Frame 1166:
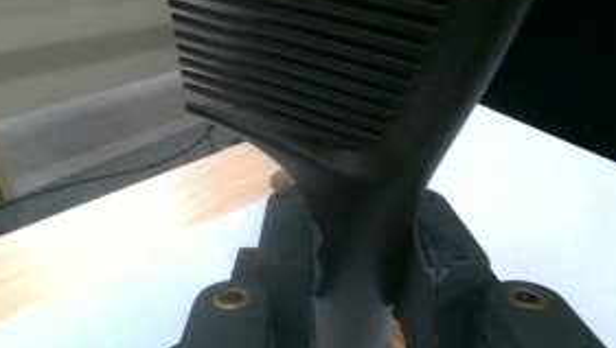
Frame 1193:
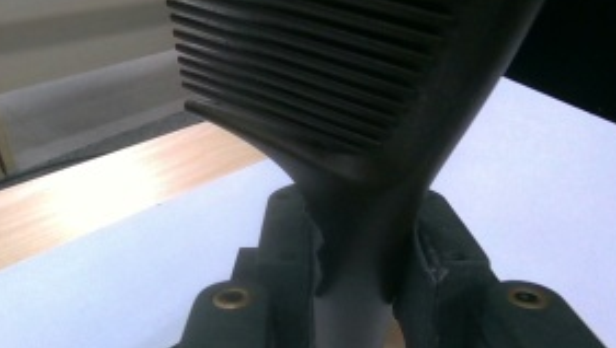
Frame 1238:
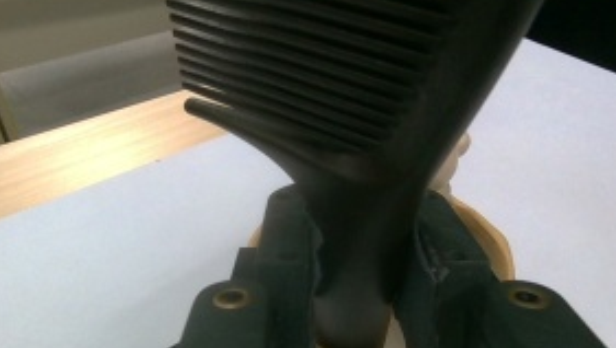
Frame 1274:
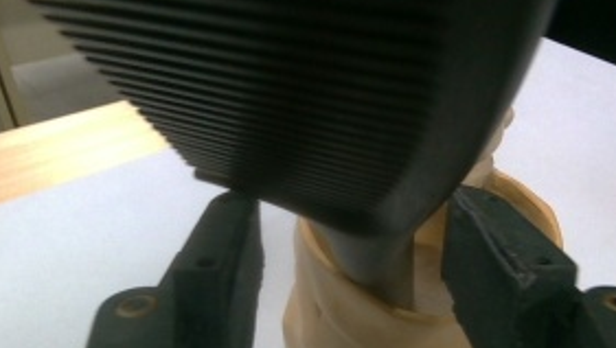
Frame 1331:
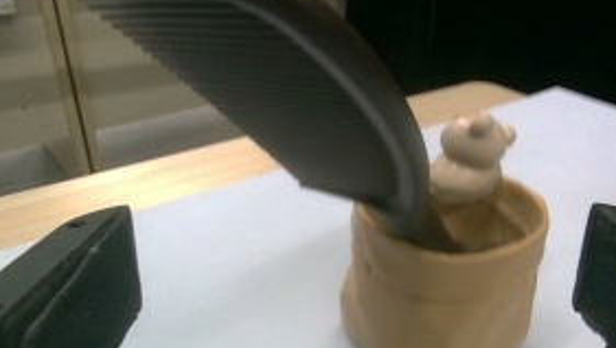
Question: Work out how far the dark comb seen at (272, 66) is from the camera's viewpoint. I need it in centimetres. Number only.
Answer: 9

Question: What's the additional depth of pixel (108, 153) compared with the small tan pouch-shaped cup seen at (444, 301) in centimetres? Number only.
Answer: 135

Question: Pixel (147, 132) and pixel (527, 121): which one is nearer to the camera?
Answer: pixel (527, 121)

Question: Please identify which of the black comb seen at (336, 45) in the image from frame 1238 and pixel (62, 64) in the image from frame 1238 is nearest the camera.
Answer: black comb seen at (336, 45) in the image from frame 1238

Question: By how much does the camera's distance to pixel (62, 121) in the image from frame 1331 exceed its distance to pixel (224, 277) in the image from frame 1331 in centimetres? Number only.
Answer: 105

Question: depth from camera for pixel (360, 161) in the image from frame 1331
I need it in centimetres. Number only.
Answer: 12

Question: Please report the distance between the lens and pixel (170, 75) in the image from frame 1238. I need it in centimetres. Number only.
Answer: 164

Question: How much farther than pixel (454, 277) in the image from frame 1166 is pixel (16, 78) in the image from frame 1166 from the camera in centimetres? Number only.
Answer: 116

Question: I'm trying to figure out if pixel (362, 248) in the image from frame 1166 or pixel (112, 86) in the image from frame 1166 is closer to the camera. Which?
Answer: pixel (362, 248) in the image from frame 1166

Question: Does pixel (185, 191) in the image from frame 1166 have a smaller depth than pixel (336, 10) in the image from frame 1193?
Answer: No

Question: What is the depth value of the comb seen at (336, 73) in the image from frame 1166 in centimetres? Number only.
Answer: 7

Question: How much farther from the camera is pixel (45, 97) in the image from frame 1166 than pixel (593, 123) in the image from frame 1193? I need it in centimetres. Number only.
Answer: 85

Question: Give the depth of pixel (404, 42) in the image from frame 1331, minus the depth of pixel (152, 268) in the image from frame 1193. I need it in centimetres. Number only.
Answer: 115

